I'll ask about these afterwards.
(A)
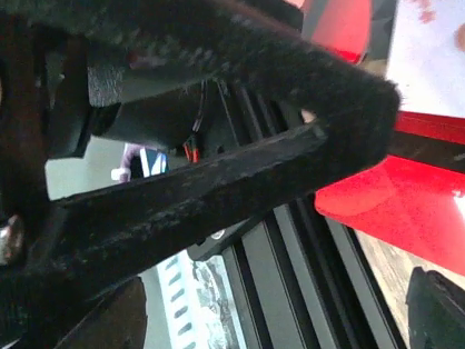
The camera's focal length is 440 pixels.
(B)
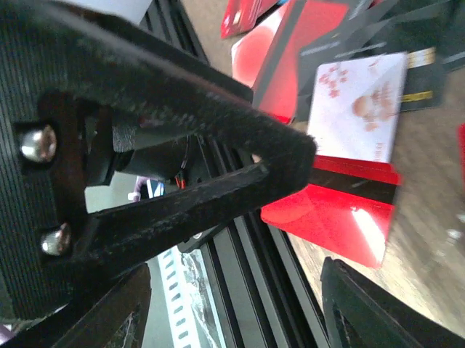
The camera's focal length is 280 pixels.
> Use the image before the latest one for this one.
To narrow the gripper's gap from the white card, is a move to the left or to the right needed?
right
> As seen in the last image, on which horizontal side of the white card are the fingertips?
left
